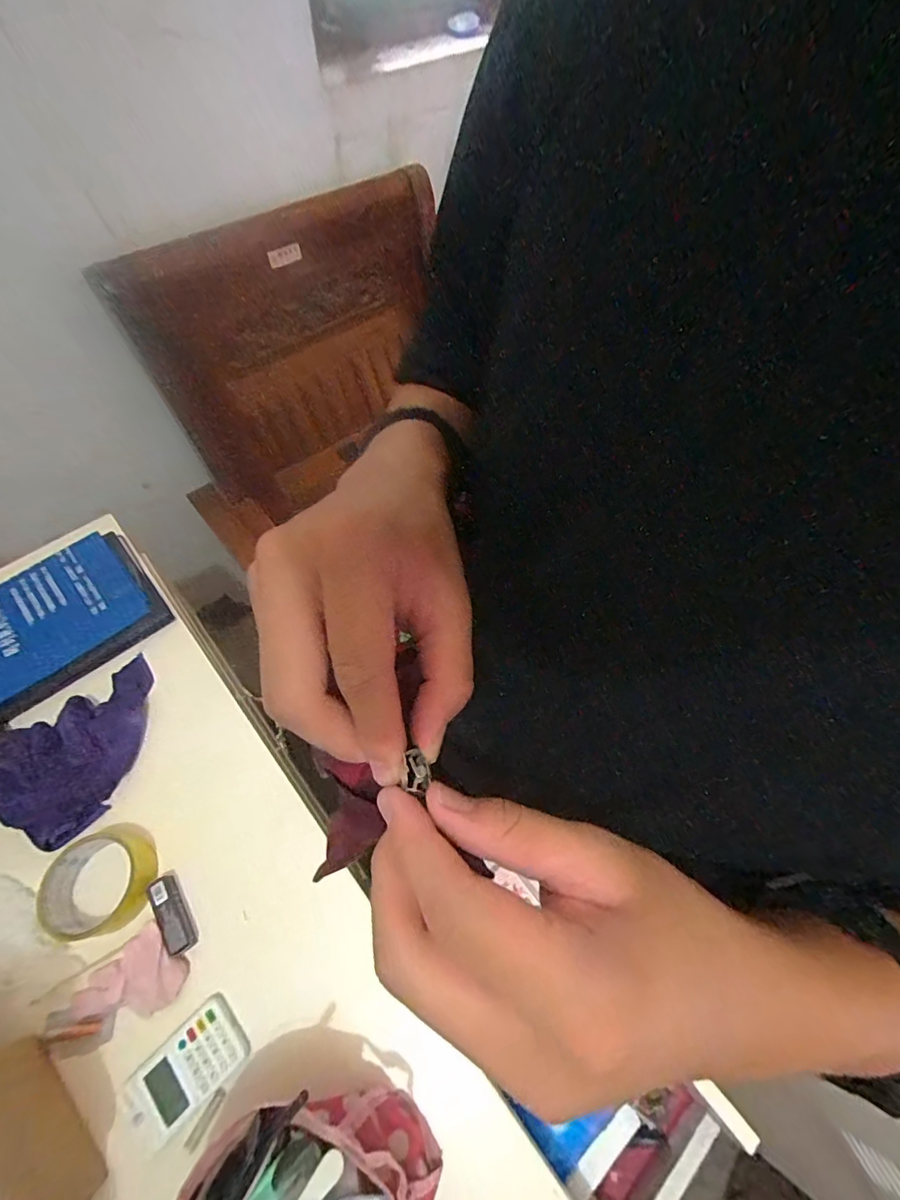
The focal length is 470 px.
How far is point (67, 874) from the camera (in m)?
0.428
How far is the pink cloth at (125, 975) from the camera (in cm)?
41.4
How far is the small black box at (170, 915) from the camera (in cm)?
44.0
